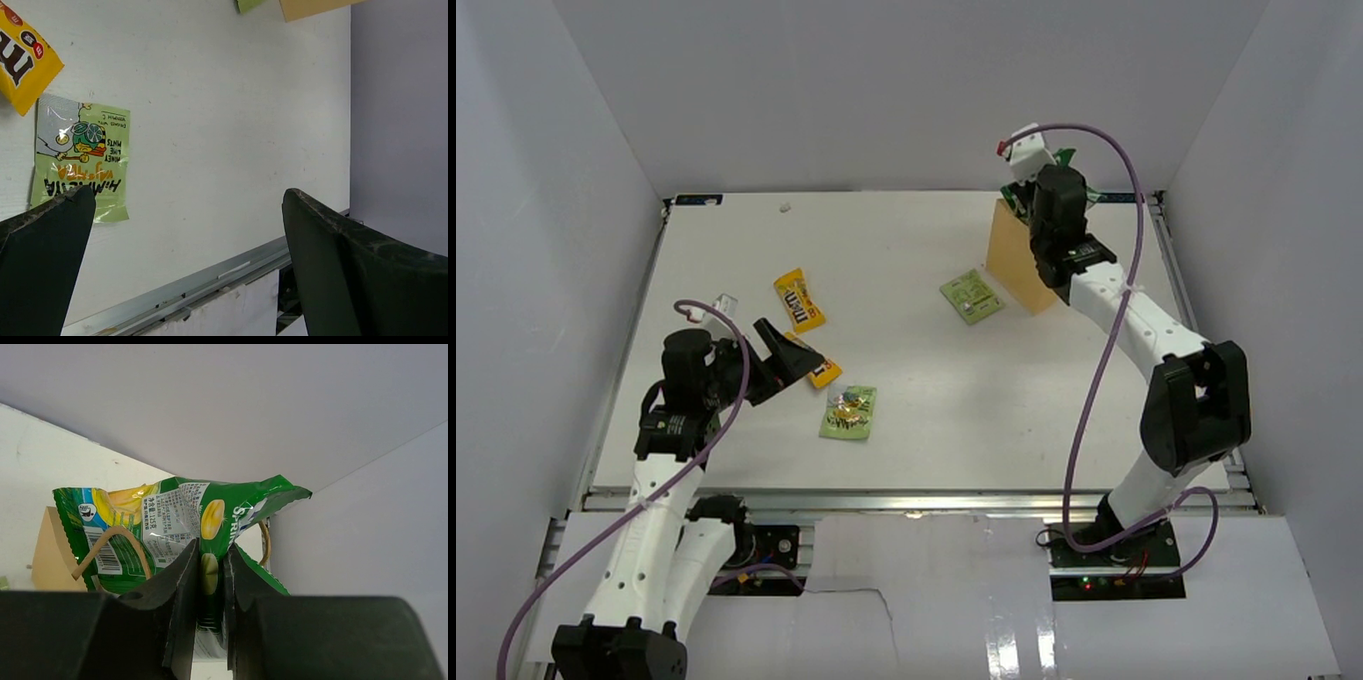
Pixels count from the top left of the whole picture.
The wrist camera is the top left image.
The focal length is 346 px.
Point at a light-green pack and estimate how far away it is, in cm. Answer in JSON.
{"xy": [81, 172], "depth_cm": 29.6}
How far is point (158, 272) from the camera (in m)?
0.374
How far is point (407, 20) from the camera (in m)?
0.741
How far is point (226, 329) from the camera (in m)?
0.459
